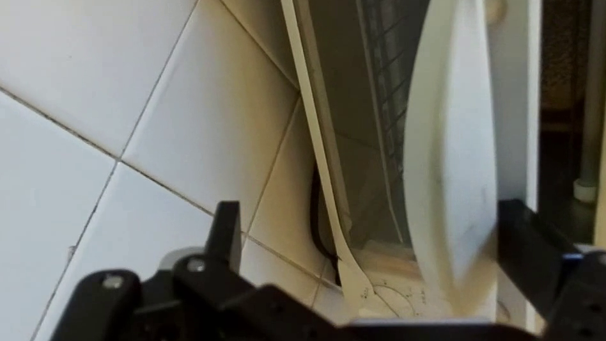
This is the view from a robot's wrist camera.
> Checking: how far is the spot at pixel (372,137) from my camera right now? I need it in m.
0.303 metres
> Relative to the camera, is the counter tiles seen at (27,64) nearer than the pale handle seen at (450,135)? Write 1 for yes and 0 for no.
0
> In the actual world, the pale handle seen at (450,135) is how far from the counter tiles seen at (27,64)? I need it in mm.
166 millimetres
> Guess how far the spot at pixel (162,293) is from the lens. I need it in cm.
11.2 centimetres
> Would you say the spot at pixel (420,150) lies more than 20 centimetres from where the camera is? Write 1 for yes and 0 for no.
0
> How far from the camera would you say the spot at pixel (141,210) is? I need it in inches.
9.5 inches
